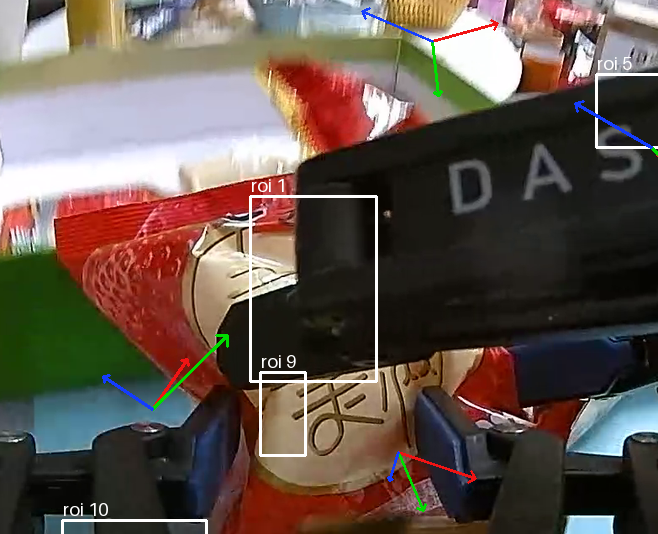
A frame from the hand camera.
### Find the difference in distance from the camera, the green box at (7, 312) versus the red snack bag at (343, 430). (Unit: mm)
56 millimetres.

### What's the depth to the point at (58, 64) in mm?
340 millimetres.

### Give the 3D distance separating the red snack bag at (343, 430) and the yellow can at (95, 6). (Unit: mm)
762 millimetres.

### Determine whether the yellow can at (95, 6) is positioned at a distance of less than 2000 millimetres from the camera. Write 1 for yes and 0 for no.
1

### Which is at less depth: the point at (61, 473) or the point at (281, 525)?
The point at (61, 473).

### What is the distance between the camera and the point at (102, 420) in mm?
222 millimetres.

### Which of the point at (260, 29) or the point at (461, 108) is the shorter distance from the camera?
The point at (461, 108).

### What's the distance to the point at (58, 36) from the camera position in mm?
851 millimetres.

